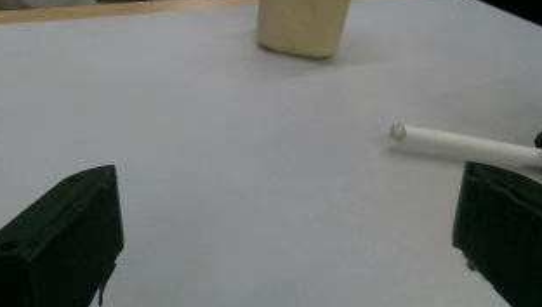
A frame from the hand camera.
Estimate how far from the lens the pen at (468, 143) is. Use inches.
It's 11 in away.
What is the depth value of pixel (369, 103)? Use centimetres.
33 cm from the camera.
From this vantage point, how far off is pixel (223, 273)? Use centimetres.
Somewhere near 18 cm.
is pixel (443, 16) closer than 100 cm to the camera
yes
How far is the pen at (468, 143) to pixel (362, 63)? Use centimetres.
roughly 15 cm
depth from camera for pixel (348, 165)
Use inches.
The camera is 10 in from pixel (348, 165).
